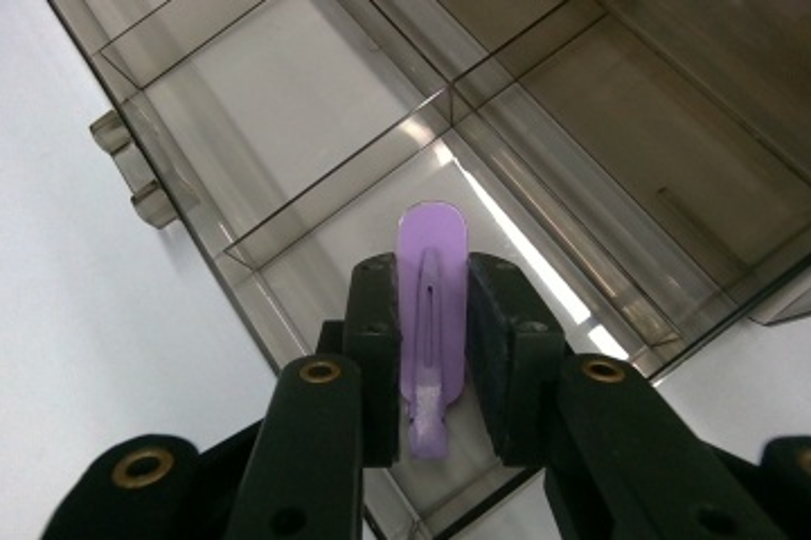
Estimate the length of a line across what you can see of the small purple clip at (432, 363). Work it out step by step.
Actual span ≈ 5.3 cm
Edges: (432, 203), (432, 457)
Apparent span = 457 - 203 = 254 px
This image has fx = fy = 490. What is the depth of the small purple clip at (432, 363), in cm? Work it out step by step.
Distance from the camera = focal length × actual span / apparent span = 490 × 5.3 / 254 = 10.2 cm
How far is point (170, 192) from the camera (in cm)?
10.4
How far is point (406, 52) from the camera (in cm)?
13.7
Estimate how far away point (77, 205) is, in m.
0.140
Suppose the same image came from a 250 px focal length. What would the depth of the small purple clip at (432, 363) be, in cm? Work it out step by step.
Distance from the camera = focal length × actual span / apparent span = 250 × 5.3 / 254 = 5.2 cm
